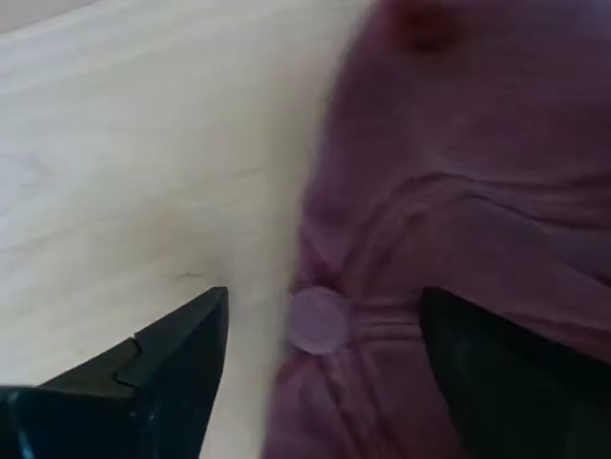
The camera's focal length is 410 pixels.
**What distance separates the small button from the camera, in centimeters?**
10.2 centimetres

